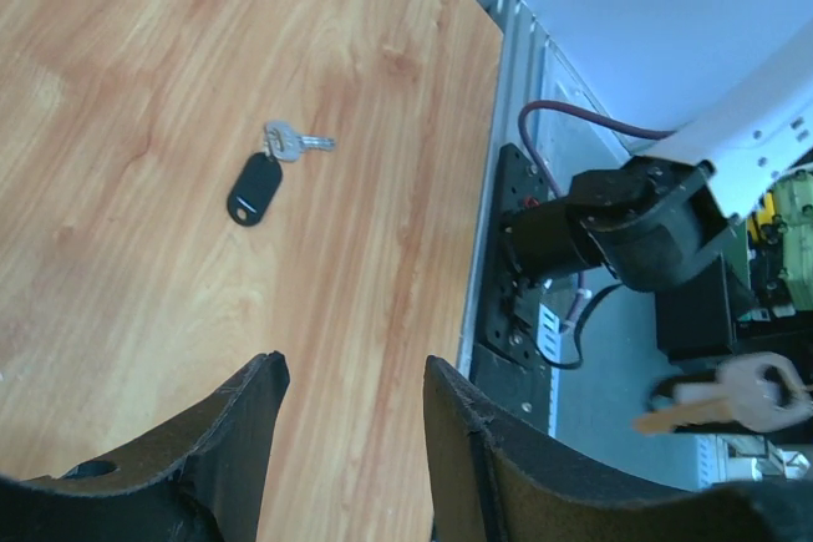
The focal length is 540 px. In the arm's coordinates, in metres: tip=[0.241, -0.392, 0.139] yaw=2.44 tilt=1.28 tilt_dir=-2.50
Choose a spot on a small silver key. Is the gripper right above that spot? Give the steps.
Small silver key: pixel (286, 143)
Going straight down, the gripper lands at: (172, 408)
Gap right in the picture: about 0.049 m
Gap up in the picture: about 0.161 m
Picture right, in the arm's axes = (cos(yaw), sin(yaw)) = (cos(2.44), sin(2.44)) = (-0.764, 0.645)
Picture up, in the arm's axes = (-sin(yaw), cos(yaw)) = (-0.645, -0.764)
Move = gap right * picture right + gap up * picture up = 0.049 * (-0.764, 0.645) + 0.161 * (-0.645, -0.764) = (-0.141, -0.091) m
Goal = tip + move = (0.241, -0.392) + (-0.141, -0.091) = (0.100, -0.483) m
Distance to move = sqrt((-0.141)^2 + (-0.091)^2) = 0.168 m
Lined up (within 0.02 m)? 0.168 >= 0.02, so no
